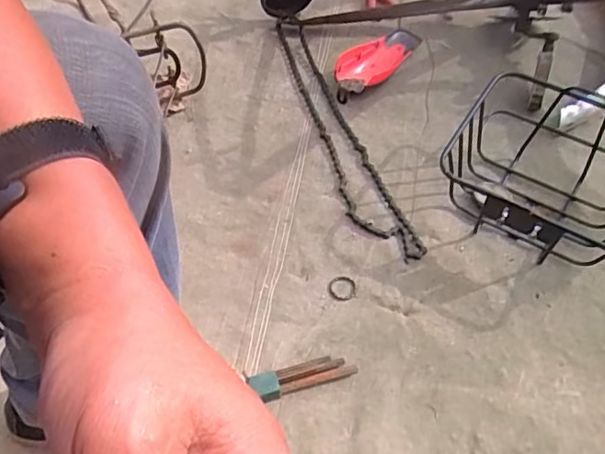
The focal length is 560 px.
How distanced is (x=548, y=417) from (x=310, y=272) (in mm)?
335

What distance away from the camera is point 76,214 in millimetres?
212

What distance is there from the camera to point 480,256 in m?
0.764

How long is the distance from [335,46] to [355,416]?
0.641 metres

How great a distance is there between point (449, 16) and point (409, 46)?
8.2 cm

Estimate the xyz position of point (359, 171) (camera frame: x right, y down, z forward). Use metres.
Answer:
(0.086, -0.084, 0.850)

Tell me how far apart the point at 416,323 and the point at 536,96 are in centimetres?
40.4

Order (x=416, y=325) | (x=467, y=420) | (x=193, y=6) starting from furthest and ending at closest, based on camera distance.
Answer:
(x=193, y=6), (x=416, y=325), (x=467, y=420)

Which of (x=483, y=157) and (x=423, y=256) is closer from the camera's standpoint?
(x=423, y=256)

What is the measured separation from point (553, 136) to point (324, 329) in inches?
18.19

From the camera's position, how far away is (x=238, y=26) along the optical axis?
1.059 meters

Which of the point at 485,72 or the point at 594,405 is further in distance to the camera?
the point at 485,72

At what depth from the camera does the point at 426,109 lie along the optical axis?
0.910 m

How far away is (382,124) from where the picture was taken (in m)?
0.888

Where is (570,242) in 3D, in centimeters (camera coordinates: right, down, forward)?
(35.5, 2.0, 75.2)

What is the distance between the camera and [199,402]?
17.7 cm

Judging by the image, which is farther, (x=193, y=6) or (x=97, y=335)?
(x=193, y=6)

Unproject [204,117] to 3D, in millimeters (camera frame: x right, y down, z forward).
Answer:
(-161, -180, 918)

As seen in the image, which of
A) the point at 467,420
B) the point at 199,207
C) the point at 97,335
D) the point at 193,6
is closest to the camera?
the point at 97,335

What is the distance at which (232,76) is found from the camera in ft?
3.251

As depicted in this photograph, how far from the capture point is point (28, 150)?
0.714 feet

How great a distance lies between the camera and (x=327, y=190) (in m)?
0.834
